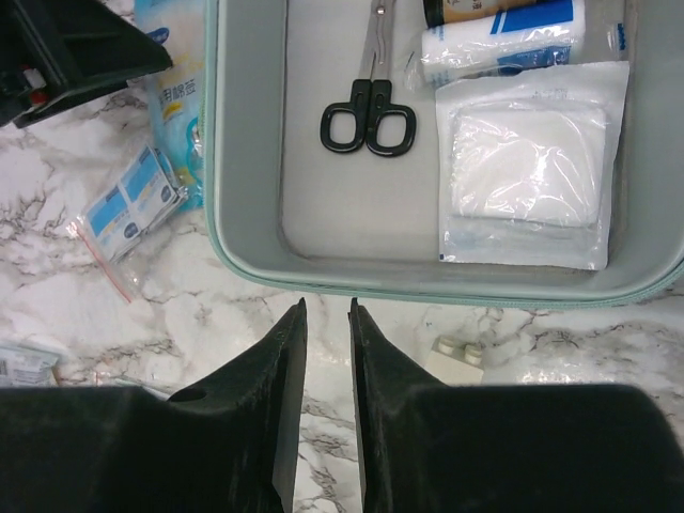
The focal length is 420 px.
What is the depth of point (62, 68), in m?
0.212
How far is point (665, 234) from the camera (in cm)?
17.6
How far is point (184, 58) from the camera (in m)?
0.310
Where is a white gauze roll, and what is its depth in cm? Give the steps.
Pixel: (542, 34)
Opposite edges: (423, 56), (585, 27)
Size in the image = √((585 − 423)² + (56 − 27)²) = 165 px
Real size ≈ 8.2 cm
Depth = focal length × real size / size in the image = 420 × 8.2 / 165 = 20.9 cm
